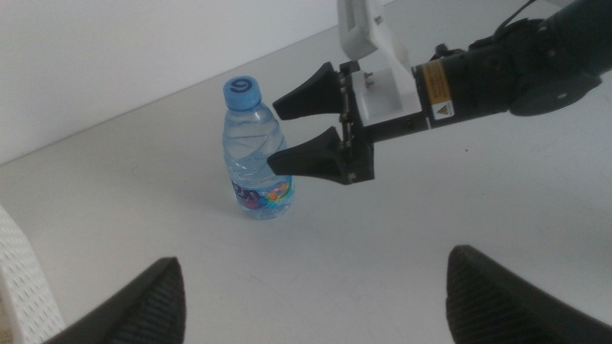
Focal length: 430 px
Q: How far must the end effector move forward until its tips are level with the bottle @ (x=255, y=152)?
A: Roughly 29.7 cm.
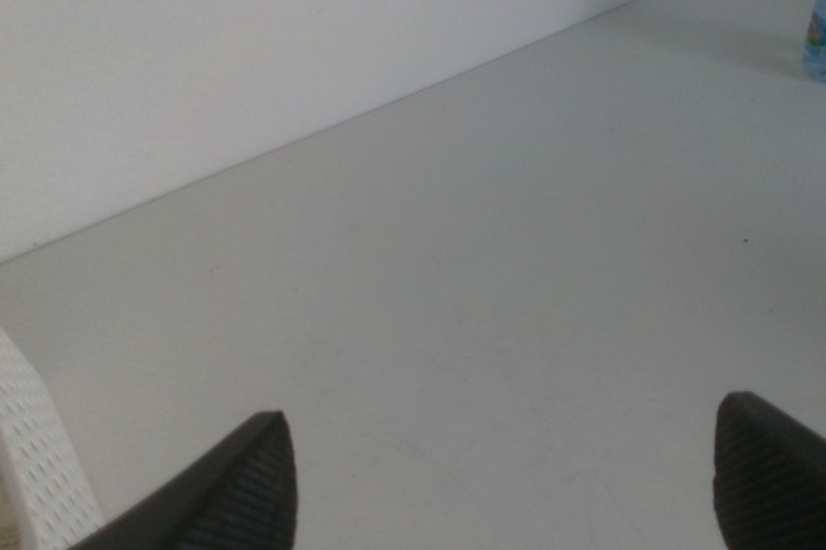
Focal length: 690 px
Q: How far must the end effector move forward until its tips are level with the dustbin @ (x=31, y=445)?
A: Roughly 22.3 cm.
